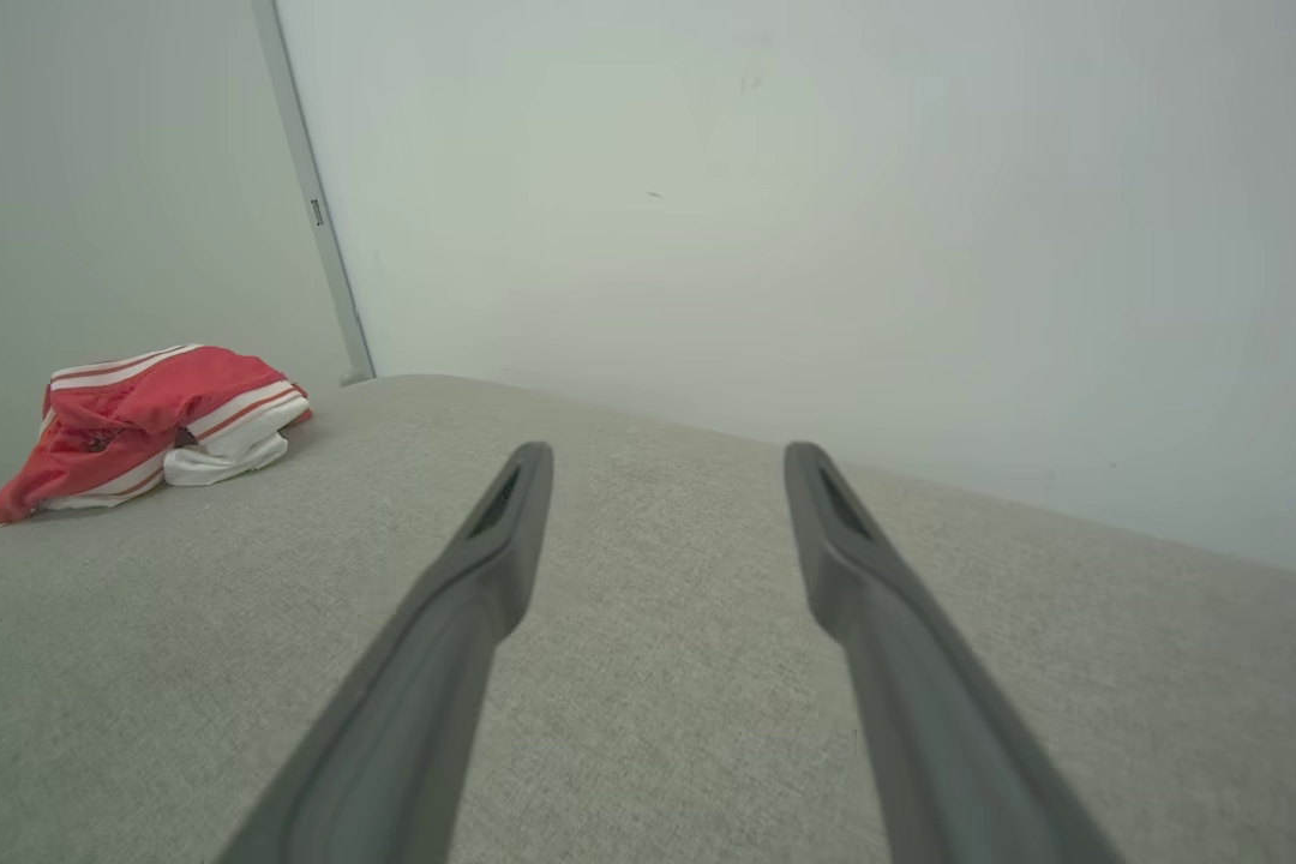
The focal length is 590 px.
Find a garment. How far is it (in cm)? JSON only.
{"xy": [156, 421], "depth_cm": 37.6}
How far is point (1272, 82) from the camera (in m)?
0.323
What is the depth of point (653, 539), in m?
0.311
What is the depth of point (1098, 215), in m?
0.395
